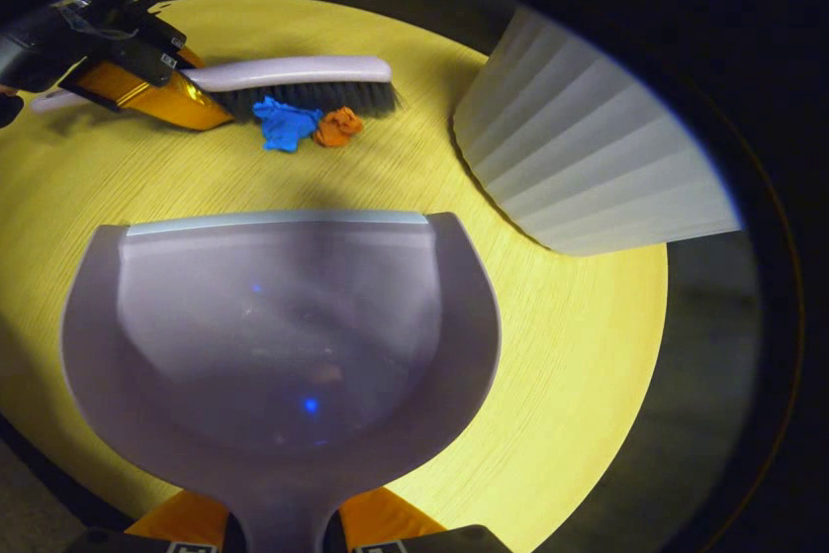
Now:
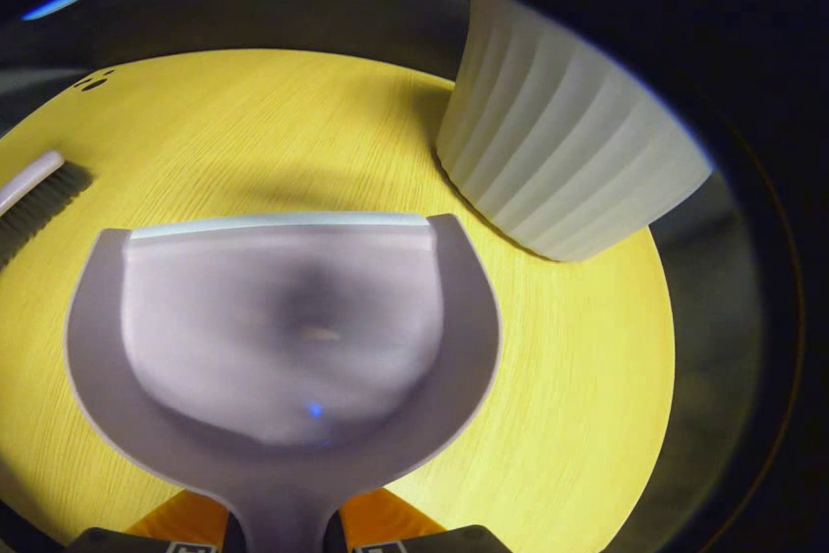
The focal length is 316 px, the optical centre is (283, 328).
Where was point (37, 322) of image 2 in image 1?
[41, 215]
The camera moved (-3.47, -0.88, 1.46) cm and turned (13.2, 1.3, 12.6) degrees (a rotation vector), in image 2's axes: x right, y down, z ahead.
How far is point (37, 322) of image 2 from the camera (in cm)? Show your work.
In image 1: (41, 215)
Lens distortion: too large to triangulate
Depth by eye ≈ 18.4 cm
